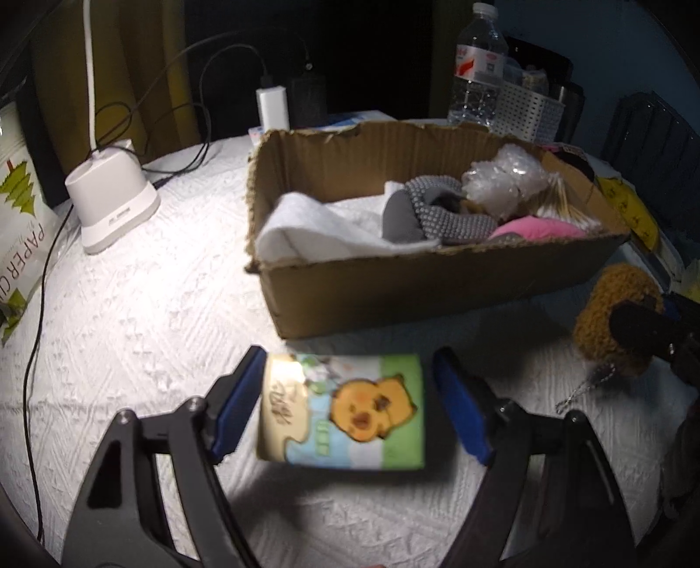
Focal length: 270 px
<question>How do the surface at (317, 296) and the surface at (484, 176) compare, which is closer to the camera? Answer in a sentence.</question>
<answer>Between the surface at (317, 296) and the surface at (484, 176), the lens is nearest to the surface at (317, 296).</answer>
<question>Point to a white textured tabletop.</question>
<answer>(153, 314)</answer>
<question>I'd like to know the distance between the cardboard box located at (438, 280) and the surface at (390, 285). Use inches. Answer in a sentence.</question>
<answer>Going straight from the cardboard box located at (438, 280) to the surface at (390, 285) covers 0.8 in.</answer>
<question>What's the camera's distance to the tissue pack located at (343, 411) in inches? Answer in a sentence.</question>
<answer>The range from the camera to the tissue pack located at (343, 411) is 3.3 in.</answer>
